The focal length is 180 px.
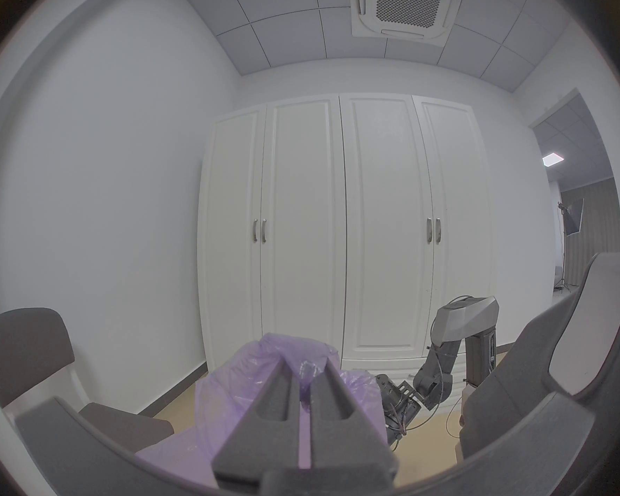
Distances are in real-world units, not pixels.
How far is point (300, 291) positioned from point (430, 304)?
0.61 metres

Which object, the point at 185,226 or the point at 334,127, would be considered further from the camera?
the point at 185,226

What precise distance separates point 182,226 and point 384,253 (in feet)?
3.88

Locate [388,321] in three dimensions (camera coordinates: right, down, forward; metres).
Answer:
(0.360, 0.332, 0.749)

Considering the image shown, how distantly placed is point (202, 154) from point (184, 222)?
53.6 cm

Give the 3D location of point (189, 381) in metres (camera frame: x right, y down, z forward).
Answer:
(-0.834, 0.930, 0.906)

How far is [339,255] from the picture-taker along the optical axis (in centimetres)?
78.4

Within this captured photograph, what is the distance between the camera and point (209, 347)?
878 millimetres

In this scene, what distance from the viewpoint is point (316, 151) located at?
80.6 centimetres

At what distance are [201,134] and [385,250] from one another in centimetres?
146.0

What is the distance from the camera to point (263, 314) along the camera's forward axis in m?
0.83

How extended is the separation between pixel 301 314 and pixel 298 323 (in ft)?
0.16

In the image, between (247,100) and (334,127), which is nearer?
(334,127)

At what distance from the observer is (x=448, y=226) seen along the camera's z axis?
0.71m

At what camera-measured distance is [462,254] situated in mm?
701

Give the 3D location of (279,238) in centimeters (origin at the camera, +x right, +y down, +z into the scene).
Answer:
(-14.1, -4.4, 82.5)

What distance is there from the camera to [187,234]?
41.34 inches

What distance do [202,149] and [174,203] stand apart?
1.657ft

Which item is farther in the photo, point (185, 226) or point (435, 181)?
point (185, 226)

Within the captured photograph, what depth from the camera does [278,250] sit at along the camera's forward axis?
32.44 inches

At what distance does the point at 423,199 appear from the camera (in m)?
0.73
